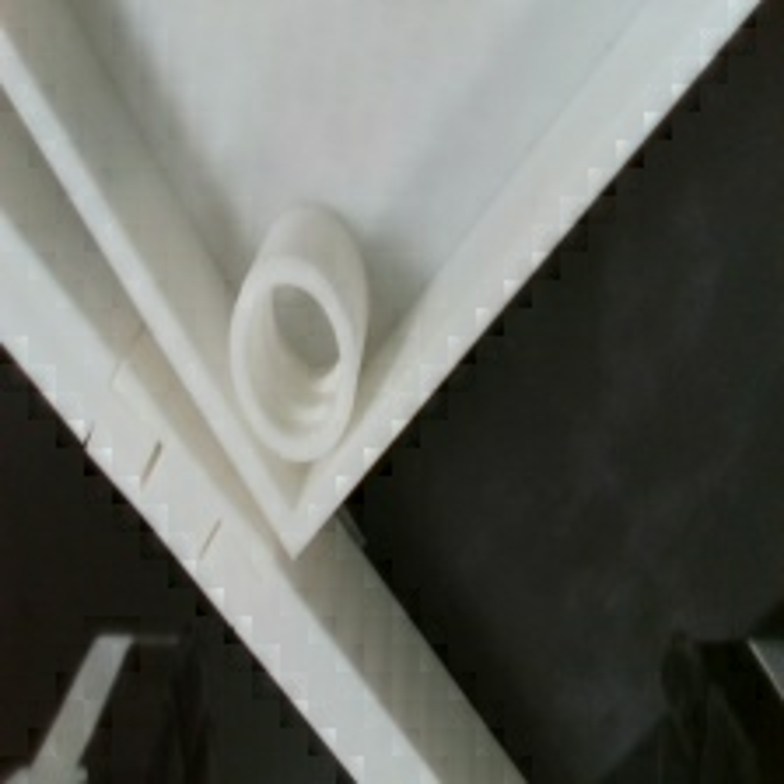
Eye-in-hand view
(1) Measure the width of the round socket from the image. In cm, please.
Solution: 3.3 cm.
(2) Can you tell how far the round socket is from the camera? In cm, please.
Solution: 16.2 cm.
